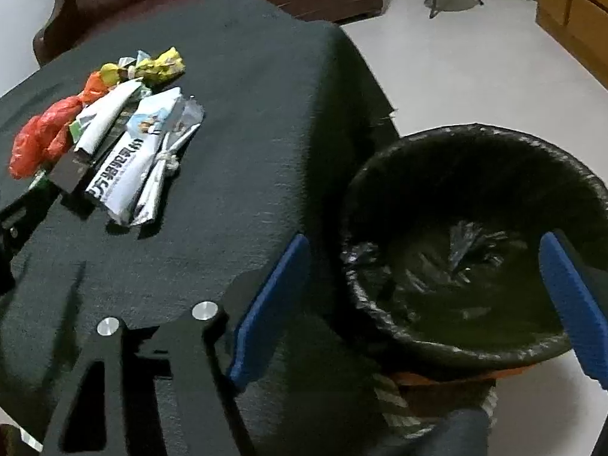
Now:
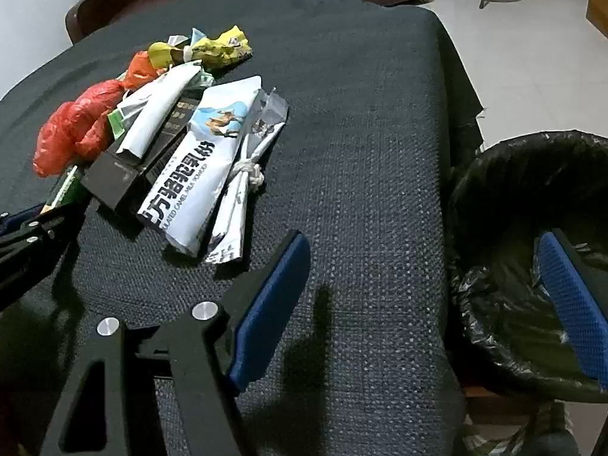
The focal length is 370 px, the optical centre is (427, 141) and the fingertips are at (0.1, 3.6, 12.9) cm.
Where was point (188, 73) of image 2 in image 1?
[130, 88]
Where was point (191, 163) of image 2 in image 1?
[125, 154]
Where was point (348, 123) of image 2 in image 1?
[244, 123]
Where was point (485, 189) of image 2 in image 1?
[386, 179]
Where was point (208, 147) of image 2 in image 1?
[138, 143]
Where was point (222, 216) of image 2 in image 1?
[145, 192]
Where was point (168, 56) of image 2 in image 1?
[115, 74]
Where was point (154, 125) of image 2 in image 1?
[102, 129]
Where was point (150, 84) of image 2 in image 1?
[102, 98]
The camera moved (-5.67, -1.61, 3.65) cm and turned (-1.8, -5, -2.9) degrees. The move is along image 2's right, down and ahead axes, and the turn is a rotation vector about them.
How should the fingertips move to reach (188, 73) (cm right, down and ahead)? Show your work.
Same point in image 1: (130, 88)
Lens distortion: too large to triangulate
Estimated depth ≈ 20.2 cm
Right of the camera ≈ -15.6 cm
Down from the camera ≈ -4.5 cm
From the fingertips = (right, down, depth) - fingertips = (-15.6, -4.5, 20.2) - (0.1, 3.6, 12.9) = (-15.7, -8.1, 7.3) cm
Would closing now pinch that exact spot? no
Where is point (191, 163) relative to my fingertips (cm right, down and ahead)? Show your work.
Same point in image 1: (125, 154)
Lens distortion: too large to triangulate
Estimated depth ≈ 14.1 cm
Right of the camera ≈ -10.5 cm
Down from the camera ≈ 1.0 cm
From the fingertips = (right, down, depth) - fingertips = (-10.5, 1.0, 14.1) - (0.1, 3.6, 12.9) = (-10.6, -2.6, 1.2) cm
Would closing now pinch that exact spot? no
